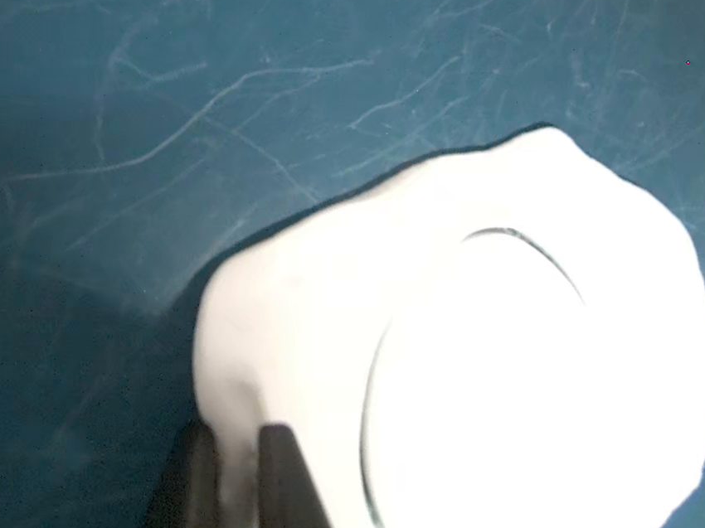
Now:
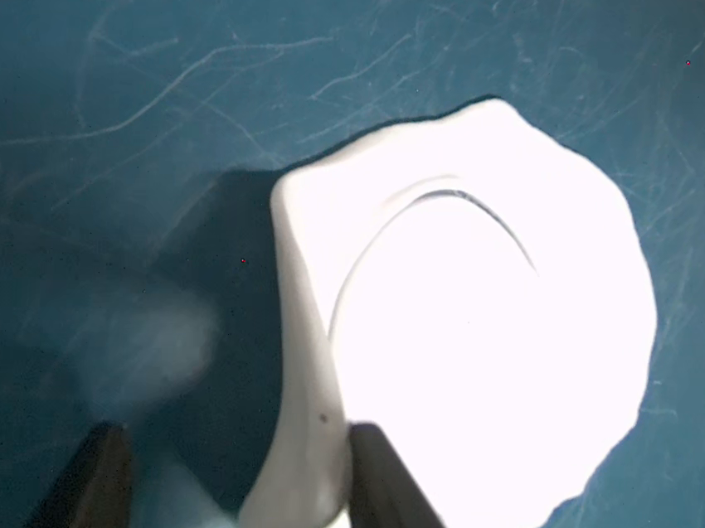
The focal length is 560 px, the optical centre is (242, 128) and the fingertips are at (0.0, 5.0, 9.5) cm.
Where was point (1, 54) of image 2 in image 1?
[14, 80]
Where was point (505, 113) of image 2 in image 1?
[560, 143]
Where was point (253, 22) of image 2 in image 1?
[288, 44]
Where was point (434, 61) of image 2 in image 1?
[483, 86]
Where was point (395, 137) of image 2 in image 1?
[439, 169]
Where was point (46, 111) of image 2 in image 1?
[62, 142]
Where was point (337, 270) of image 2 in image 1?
[376, 318]
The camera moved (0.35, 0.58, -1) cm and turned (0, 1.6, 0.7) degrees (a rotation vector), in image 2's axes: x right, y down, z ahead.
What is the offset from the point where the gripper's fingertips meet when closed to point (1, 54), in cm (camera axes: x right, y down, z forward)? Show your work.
Same point in image 1: (14, 80)
Lens distortion: small
Without the rotation = (14, 80) rotated by (0, -1.6, -0.7) degrees = (-5, 82)
Parallax in y = 82 − 54 = 28 px
Pixels from centre = 82 − 128 = -46 px
Depth = (focal length × move down − pixels from centre × move ahead) / parallax = (560 × 0.58 − (-46) × (-1)) / 28 = (324.8 − 46) / 28 = 278.8 / 28 = 10.0 cm
Right of the camera = (x − centre x) × depth / focal length = (1 − 242) × 10.0 / 560 = -4.3 cm
Down from the camera = (y − centre y) × depth / focal length = (54 − 128) × 10.0 / 560 = -1.3 cm
From the fingertips = (right, down, depth) − fingertips = (-4.3, -1.3, 10.0) − (0.0, 5.0, 9.5) = (-4.3, -6.3, 0.5) cm
Between the fingers? no
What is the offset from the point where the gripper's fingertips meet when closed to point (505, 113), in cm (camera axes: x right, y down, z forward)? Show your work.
Same point in image 1: (560, 143)
Lens distortion: small
Without the rotation = (560, 143) rotated by (0, -1.6, -0.7) degrees = (540, 139)
Parallax in x = 540 − 505 = 35 px
Pixels from centre = 540 − 242 = 298 px
Depth = (focal length × move right − pixels from centre × move ahead) / parallax = (560 × 0.35 − 298 × (-1)) / 35 = (196 − (-298)) / 35 = 494 / 35 = 14.1 cm
Right of the camera = (x − centre x) × depth / focal length = (505 − 242) × 14.1 / 560 = 6.6 cm
Down from the camera = (y − centre y) × depth / focal length = (113 − 128) × 14.1 / 560 = -0.4 cm
From the fingertips = (right, down, depth) − fingertips = (6.6, -0.4, 14.1) − (0.0, 5.0, 9.5) = (6.6, -5.4, 4.6) cm
Between the fingers? no
